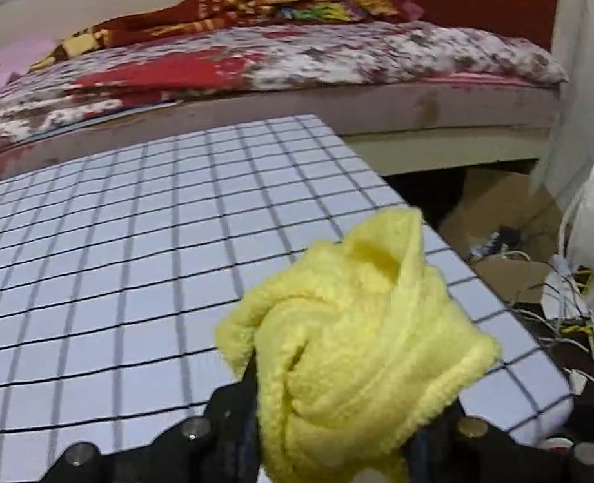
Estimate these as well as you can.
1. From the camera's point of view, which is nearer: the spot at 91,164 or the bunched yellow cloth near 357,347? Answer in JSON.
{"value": "bunched yellow cloth near 357,347"}
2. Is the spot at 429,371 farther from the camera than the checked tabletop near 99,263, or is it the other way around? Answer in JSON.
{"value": "checked tabletop near 99,263"}
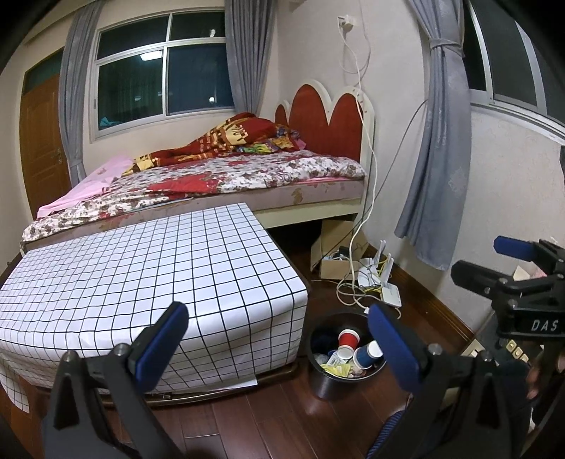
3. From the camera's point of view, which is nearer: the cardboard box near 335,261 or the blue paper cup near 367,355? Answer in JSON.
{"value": "blue paper cup"}
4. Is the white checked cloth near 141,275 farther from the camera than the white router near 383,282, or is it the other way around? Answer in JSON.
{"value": "white router"}
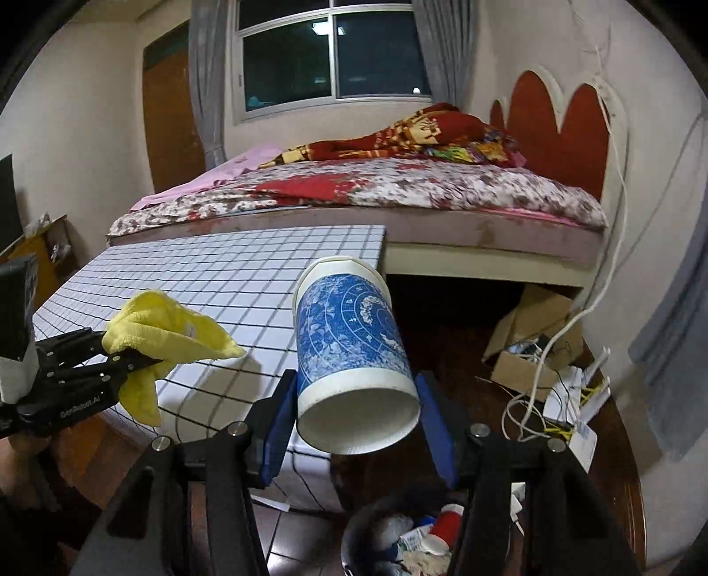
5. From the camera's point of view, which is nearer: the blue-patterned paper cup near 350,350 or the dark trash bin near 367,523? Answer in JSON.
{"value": "blue-patterned paper cup"}
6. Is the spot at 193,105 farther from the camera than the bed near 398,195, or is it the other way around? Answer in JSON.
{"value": "spot at 193,105"}
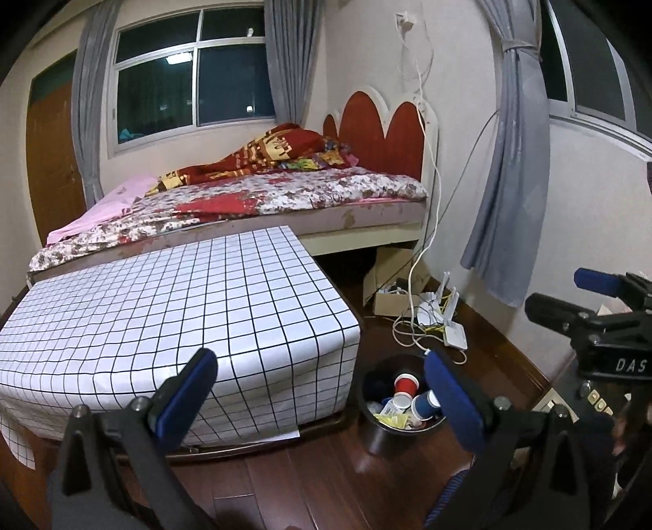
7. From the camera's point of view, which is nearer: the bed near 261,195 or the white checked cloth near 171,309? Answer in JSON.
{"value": "white checked cloth"}
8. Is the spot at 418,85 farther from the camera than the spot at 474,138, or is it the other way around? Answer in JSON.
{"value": "spot at 418,85"}
